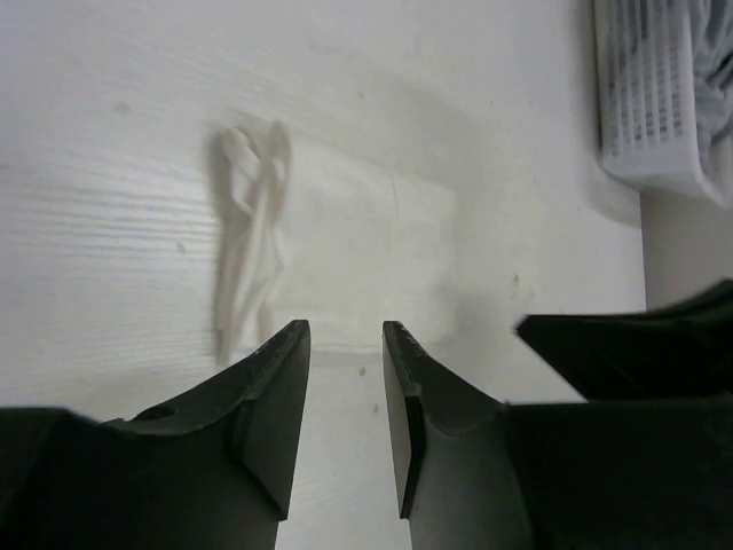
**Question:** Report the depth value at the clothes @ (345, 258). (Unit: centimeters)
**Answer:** approximately 27.0 centimetres

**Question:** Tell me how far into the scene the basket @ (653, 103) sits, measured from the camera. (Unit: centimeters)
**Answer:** approximately 50.4 centimetres

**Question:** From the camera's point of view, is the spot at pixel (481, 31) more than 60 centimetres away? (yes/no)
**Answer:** no

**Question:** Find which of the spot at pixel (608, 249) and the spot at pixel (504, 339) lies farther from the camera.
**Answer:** the spot at pixel (608, 249)

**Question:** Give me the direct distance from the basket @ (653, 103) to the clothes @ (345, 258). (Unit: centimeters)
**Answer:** approximately 45.8 centimetres

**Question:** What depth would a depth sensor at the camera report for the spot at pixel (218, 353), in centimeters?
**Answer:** approximately 21.6 centimetres

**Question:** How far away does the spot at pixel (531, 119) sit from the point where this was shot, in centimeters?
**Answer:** approximately 44.7 centimetres

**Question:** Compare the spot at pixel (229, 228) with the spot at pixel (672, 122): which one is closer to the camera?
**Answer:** the spot at pixel (229, 228)

